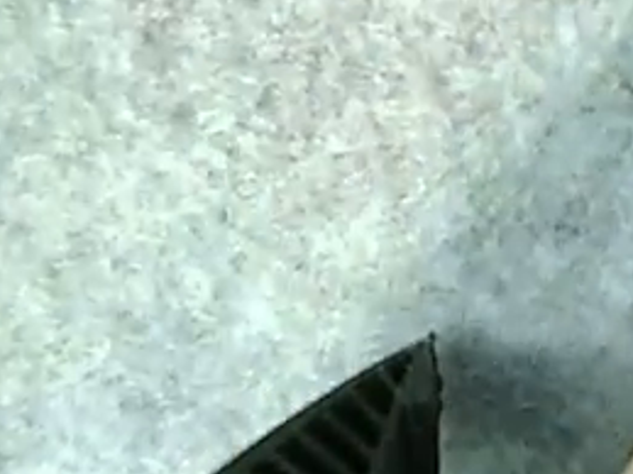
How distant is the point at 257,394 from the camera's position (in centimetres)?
13.4

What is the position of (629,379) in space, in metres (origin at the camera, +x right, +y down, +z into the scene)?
(0.035, 0.016, 0.120)

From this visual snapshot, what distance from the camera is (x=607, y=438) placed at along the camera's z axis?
0.404 ft

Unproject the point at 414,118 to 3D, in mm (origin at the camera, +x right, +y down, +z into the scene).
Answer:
(10, -13, 118)

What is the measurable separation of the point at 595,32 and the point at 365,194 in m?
0.031

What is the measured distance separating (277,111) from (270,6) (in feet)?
0.037

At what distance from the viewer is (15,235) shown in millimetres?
136

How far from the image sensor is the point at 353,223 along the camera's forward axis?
124mm

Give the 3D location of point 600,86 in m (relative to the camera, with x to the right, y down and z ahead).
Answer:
(0.029, -0.016, 0.111)

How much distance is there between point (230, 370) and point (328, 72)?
38mm

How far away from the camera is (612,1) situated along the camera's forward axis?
109 mm

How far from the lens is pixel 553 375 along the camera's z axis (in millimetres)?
123

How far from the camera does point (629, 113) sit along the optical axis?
111mm

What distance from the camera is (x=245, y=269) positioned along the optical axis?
0.129 meters

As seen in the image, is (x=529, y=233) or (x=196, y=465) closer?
(x=529, y=233)

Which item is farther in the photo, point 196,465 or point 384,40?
point 196,465

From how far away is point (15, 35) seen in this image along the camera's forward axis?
128 mm

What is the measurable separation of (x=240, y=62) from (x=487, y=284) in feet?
0.119

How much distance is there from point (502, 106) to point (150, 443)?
6.0 cm

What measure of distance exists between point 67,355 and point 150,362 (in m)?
0.010

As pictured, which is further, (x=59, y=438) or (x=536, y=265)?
(x=59, y=438)
